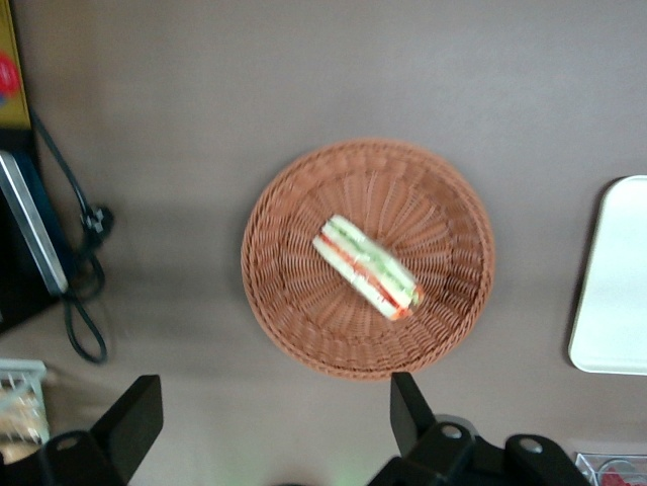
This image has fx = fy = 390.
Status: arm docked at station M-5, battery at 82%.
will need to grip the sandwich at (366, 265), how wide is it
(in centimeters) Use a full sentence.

The span of the sandwich at (366, 265) from edge to edge is 5.1 cm.

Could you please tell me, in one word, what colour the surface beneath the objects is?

Grey

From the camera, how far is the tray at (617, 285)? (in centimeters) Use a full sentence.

The range from the camera to the tray at (617, 285) is 50.5 cm.

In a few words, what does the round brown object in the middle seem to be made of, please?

Woven wicker or rattan

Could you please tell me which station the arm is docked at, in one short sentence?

The arm is docked at station M-5.

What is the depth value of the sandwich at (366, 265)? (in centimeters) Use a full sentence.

The camera sees the sandwich at (366, 265) at a depth of 41.9 cm.

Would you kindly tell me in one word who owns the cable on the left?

Unknown

